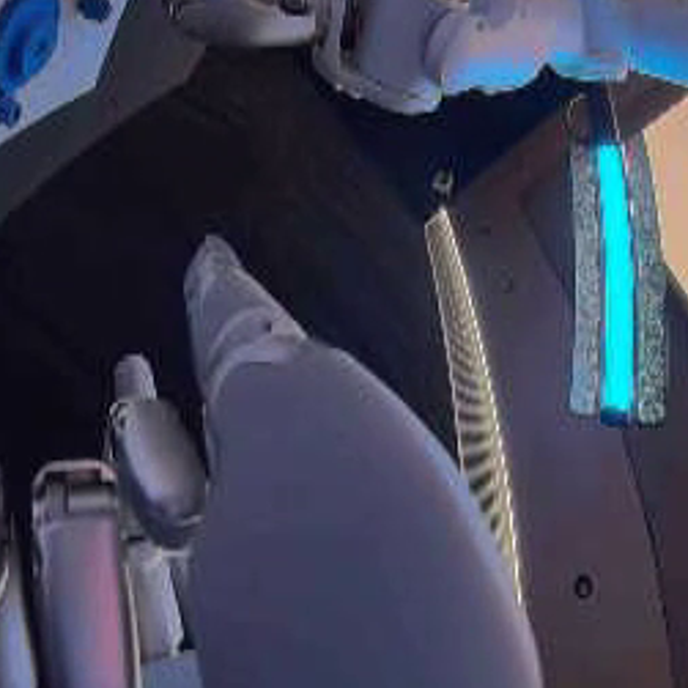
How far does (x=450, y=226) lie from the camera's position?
2749 mm

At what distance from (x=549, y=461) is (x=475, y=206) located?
168.0cm

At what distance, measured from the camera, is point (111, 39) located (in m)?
0.28

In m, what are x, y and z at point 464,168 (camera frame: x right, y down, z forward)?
(0.979, -1.108, 2.849)

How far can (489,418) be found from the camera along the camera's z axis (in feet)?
5.71

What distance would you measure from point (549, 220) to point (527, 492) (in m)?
1.33

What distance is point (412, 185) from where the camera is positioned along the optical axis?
2936mm

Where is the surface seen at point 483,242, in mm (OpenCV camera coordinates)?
(931, -546, 2418)

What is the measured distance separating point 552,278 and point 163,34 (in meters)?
2.01

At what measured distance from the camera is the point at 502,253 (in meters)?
2.25

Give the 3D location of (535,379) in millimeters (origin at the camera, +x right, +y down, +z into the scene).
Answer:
(918, 101, 1687)

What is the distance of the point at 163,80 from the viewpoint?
21.03 inches

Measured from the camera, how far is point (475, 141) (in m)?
2.72

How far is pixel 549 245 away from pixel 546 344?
0.55 meters

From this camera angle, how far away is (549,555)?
1.25m

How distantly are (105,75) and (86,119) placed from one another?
0.05 metres

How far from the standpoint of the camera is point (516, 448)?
5.165 feet
